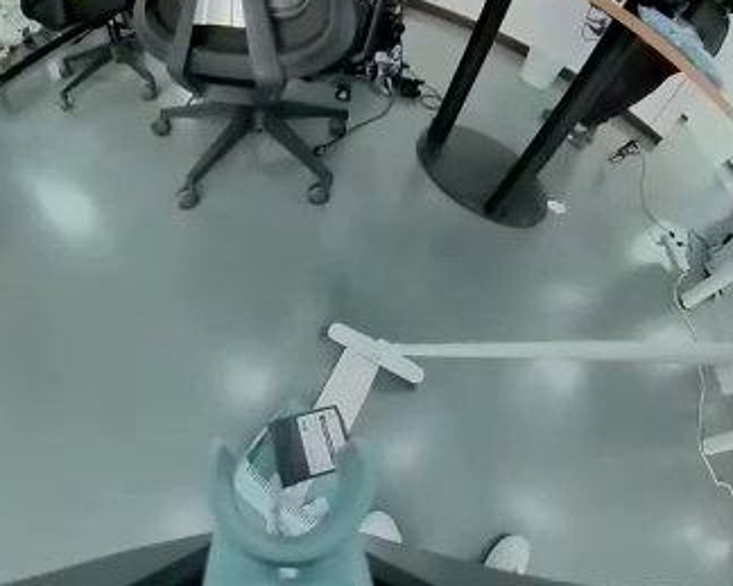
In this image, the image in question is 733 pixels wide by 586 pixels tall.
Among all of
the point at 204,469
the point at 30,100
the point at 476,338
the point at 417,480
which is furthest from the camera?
the point at 30,100

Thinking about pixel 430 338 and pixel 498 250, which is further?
pixel 498 250

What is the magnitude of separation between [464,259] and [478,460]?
2.059ft

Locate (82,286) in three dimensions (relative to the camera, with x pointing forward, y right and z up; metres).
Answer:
(0.743, -0.765, 0.055)

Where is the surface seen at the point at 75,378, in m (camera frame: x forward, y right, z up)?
(0.614, -0.694, -0.181)

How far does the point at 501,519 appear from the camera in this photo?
739mm

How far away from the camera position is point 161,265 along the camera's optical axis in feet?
2.752

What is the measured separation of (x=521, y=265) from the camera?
1.228m

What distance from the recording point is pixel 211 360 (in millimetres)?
738

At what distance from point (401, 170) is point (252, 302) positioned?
79.5 centimetres

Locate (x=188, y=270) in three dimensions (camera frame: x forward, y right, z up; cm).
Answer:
(85.2, -47.3, 7.7)

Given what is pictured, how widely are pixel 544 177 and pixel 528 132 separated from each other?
380 millimetres

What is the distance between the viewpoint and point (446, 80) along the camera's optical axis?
6.278ft

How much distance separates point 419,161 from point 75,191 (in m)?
1.269

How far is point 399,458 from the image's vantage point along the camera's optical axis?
0.746 metres

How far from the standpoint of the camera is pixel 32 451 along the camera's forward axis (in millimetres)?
492

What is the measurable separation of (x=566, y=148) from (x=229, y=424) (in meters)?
2.290

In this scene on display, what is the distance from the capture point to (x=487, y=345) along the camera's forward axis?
993mm

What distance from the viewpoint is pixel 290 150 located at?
1.051m

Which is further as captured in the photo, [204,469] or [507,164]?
[507,164]

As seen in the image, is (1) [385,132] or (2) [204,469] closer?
(2) [204,469]

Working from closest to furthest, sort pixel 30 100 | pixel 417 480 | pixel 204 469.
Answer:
pixel 204 469 < pixel 417 480 < pixel 30 100

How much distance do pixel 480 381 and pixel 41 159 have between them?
173.9cm
